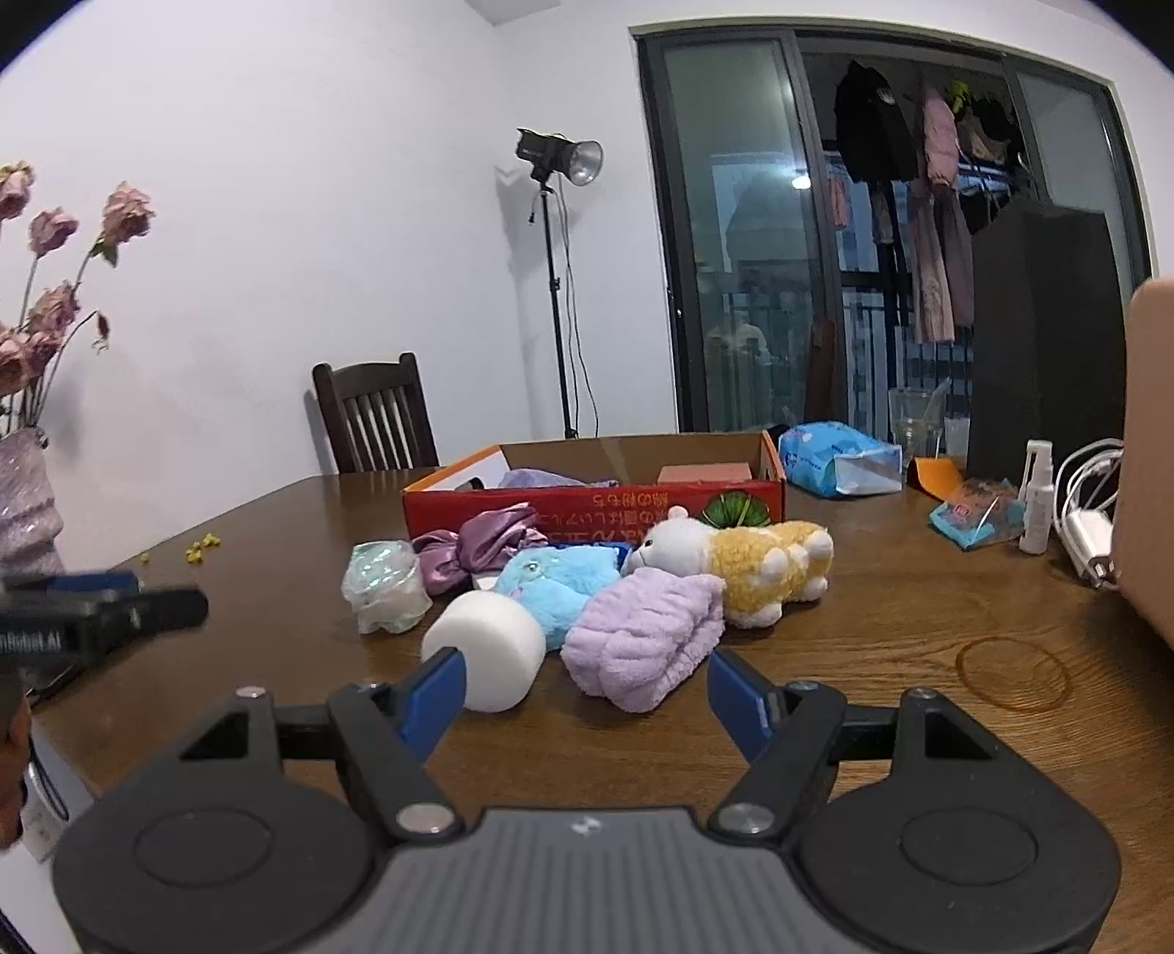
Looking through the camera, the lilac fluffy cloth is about 26 cm away.
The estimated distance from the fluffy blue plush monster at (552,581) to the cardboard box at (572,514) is 10 cm.
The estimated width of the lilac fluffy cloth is 6 cm.
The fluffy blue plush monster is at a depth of 34 cm.
